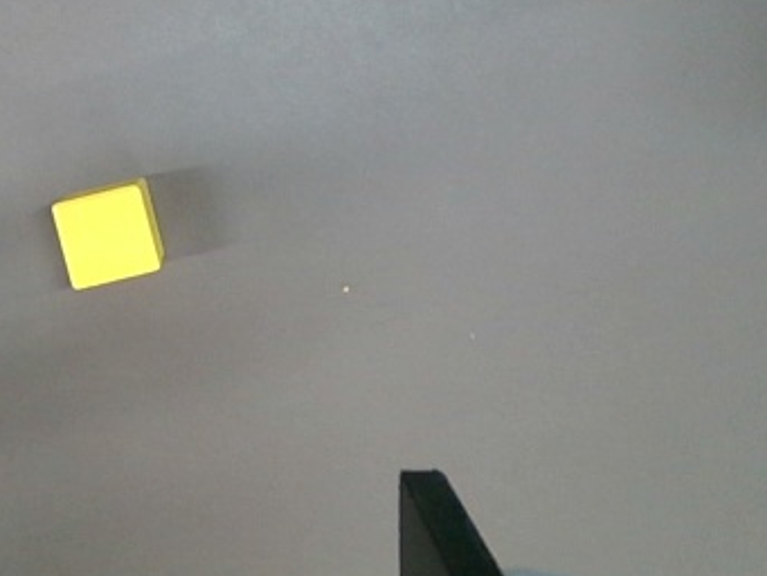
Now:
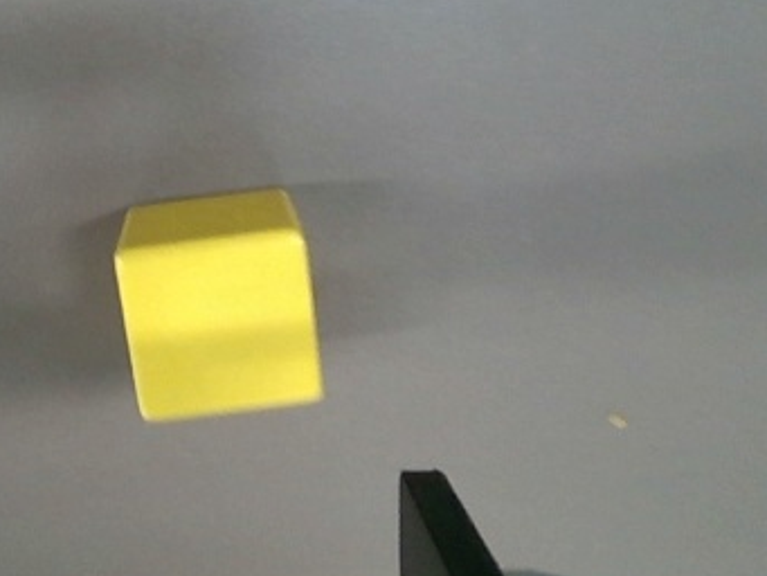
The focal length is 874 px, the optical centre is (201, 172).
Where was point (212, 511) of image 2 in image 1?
[131, 368]
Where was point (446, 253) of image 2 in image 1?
[235, 202]
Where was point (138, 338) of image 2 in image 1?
[66, 248]
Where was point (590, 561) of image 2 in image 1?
[352, 375]
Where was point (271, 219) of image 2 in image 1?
[128, 185]
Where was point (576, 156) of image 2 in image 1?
[295, 142]
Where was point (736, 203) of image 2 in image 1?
[386, 157]
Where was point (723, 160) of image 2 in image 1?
[373, 135]
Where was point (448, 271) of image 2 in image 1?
[238, 212]
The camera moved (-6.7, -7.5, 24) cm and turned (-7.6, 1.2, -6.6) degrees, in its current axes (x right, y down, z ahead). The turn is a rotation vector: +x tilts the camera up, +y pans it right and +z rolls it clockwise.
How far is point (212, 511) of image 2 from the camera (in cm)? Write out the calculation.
Same point in image 1: (131, 368)
Lens distortion: small
Corrected for the turn = (131, 368) rotated by (7.6, -1.2, 6.6) degrees = (99, 239)
Parallax in y = 239 − 511 = -272 px
Pixels from centre = 239 − 172 = 67 px
Depth = (focal length × move down − pixels from centre × move ahead) / parallax = (874 × (-7.5) − 67 × 24) / (-272) = (-6555 − 1608) / (-272) = -8163 / (-272) = 30.0 cm
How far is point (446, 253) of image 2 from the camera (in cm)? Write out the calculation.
Same point in image 1: (235, 202)
Lens distortion: small
Corrected for the turn = (235, 202) rotated by (7.6, -1.2, 6.6) degrees = (220, 89)
Parallax in x = 220 − 446 = -226 px
Pixels from centre = 220 − 201 = 19 px
Depth = (focal length × move right − pixels from centre × move ahead) / parallax = (874 × (-6.7) − 19 × 24) / (-226) = (-5855.8 − 456) / (-226) = -6311.8 / (-226) = 27.9 cm
